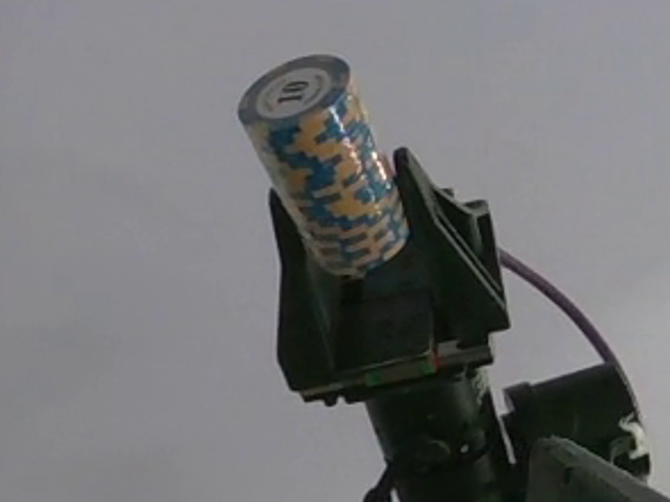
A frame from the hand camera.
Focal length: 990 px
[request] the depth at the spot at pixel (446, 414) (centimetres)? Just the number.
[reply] 42.8
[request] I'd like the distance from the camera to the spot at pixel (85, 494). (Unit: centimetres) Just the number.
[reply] 85.5
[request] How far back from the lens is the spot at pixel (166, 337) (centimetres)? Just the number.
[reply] 87.8
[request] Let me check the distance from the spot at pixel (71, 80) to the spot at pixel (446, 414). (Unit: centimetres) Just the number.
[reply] 61.5
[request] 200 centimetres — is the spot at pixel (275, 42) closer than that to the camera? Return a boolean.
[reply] true
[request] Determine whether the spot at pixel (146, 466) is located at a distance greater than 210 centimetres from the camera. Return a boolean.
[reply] false
